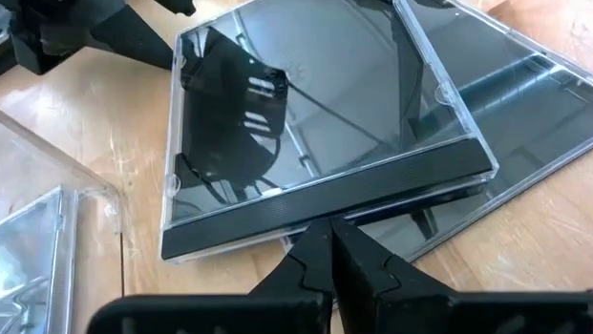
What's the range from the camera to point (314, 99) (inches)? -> Around 6.3 inches
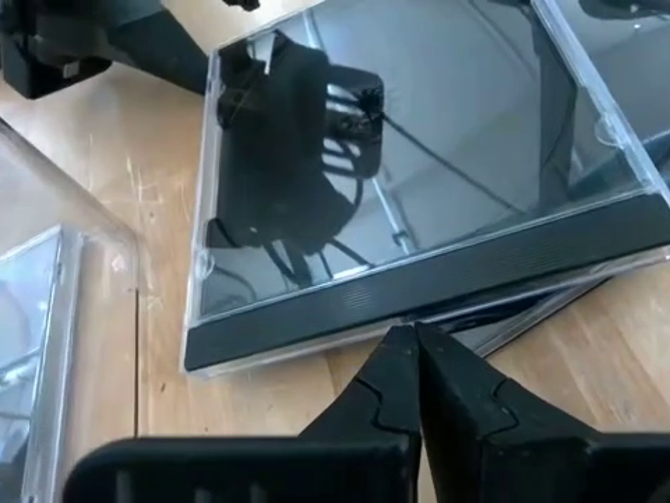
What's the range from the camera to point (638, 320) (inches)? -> Around 4.0 inches
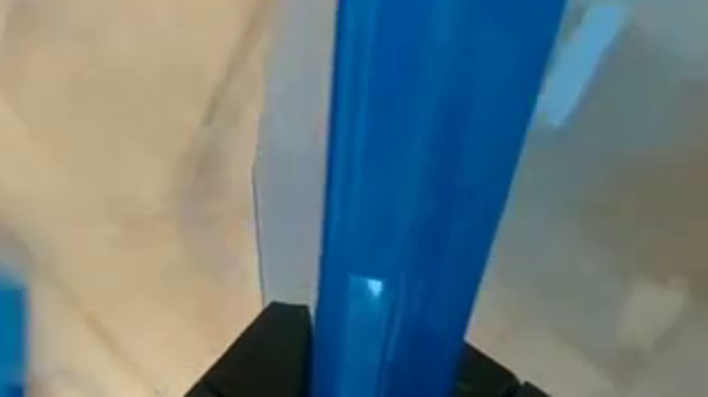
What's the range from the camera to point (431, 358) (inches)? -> Around 2.5 inches
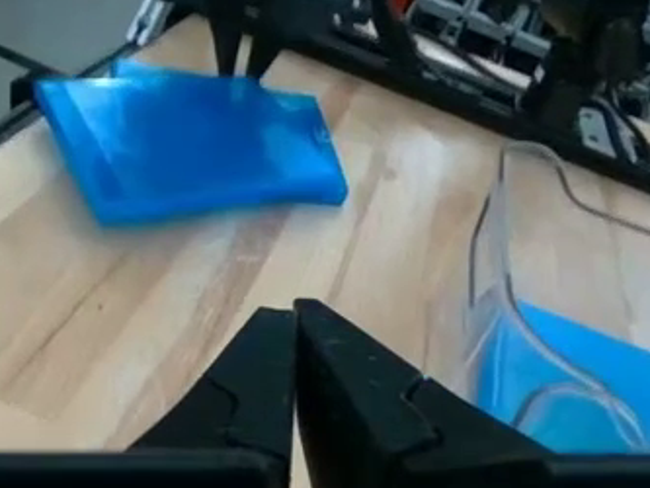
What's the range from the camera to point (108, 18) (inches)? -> Around 94.5 inches
